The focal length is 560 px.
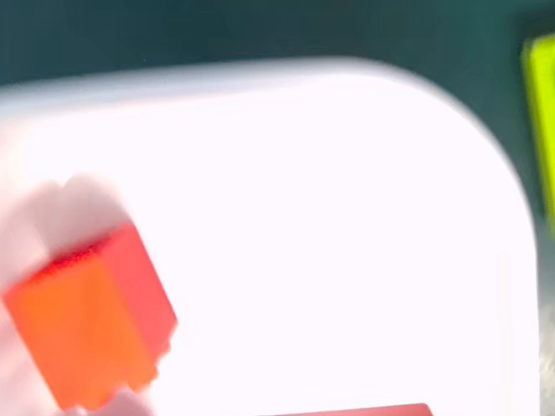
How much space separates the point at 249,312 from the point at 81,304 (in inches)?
2.21

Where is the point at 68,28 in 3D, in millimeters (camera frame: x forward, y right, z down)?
(184, -66, -54)

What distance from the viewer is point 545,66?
16.7 cm

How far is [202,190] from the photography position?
7.62 inches

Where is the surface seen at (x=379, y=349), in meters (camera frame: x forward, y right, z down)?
(0.206, 0.038, 0.047)

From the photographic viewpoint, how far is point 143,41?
18.4 cm

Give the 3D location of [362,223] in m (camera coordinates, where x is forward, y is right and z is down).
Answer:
(0.194, 0.030, 0.005)

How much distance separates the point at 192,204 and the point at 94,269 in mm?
37

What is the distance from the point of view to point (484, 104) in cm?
18.3

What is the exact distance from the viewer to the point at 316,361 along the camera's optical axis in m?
0.209

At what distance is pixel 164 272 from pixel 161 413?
0.050 metres

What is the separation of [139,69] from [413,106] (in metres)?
0.100

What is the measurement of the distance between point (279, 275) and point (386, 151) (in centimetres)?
5.5

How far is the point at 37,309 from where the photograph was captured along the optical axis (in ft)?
0.578

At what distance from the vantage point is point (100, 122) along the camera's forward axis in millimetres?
186

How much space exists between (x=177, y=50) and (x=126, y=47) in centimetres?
1.6

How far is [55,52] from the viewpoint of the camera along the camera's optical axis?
0.187 m

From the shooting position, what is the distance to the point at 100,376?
18.0 cm
